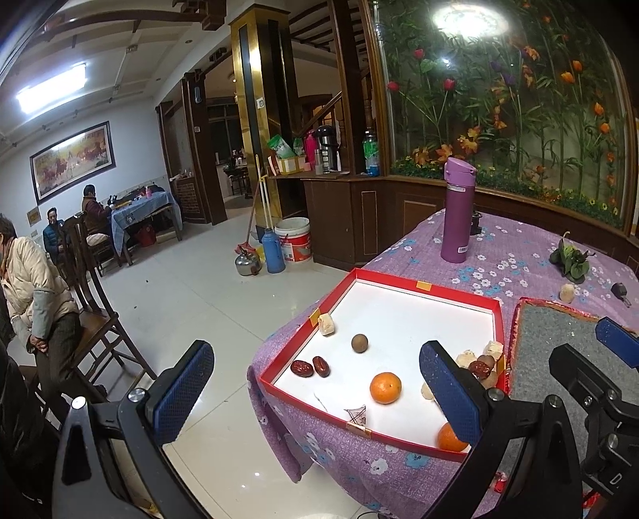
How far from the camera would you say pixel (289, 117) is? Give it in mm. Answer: 1960 millimetres
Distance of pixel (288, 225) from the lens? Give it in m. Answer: 2.121 metres
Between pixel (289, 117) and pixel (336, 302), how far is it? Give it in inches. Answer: 85.4 inches
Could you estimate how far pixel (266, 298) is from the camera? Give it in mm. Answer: 1764 millimetres
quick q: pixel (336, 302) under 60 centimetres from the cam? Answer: yes
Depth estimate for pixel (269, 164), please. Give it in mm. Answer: 1962 millimetres
